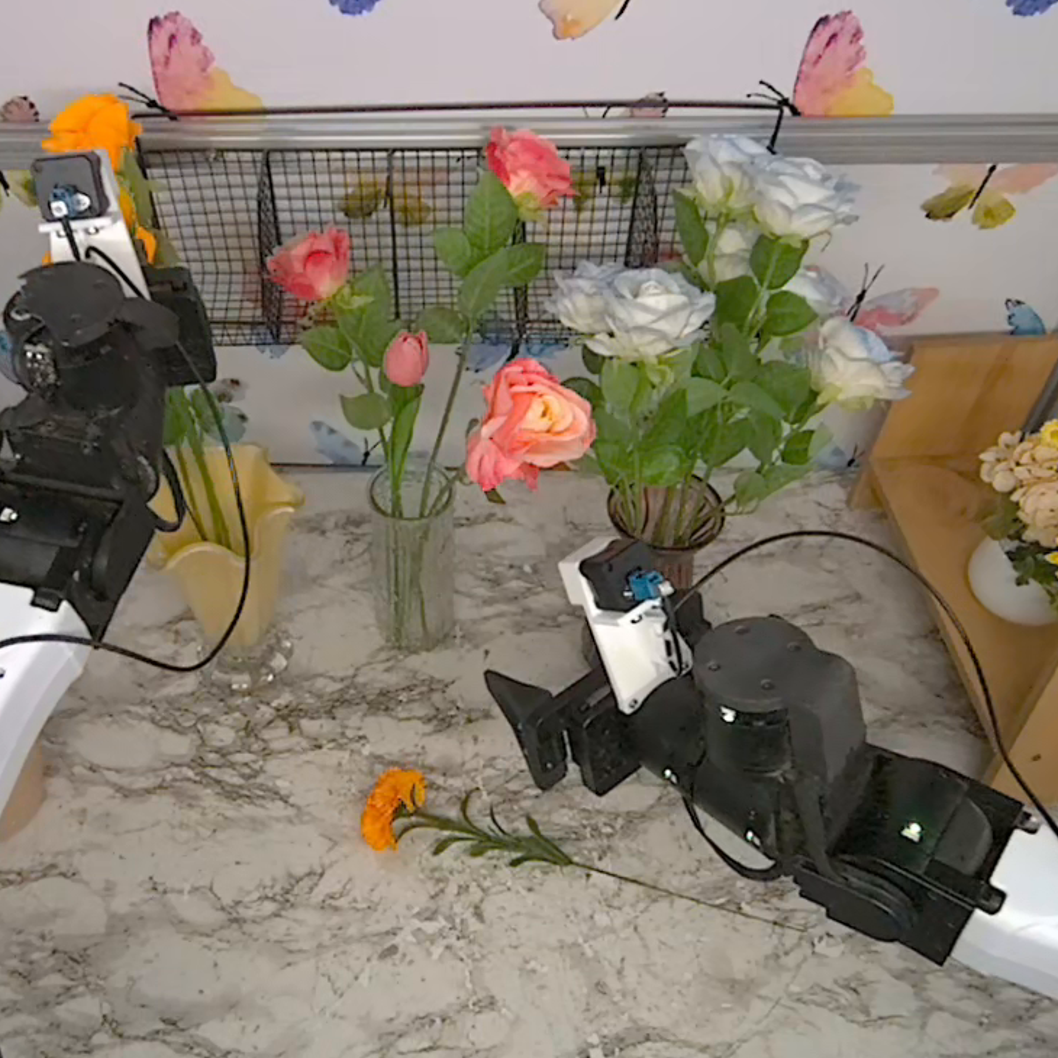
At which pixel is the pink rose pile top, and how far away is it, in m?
(534, 423), 0.666 m
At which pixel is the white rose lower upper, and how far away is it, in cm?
(613, 307), 76.2 cm
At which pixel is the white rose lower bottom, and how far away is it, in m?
(634, 312), 0.762 m
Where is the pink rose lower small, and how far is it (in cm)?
(406, 355), 87.2 cm
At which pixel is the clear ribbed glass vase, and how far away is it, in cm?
(412, 505), 99.3 cm
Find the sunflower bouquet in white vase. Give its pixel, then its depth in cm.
(1050, 531), 89.4 cm
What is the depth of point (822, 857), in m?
0.514
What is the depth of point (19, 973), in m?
0.877
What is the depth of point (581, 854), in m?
0.943
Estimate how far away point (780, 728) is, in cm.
50.3
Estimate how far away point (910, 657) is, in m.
1.078
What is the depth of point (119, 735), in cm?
102.1
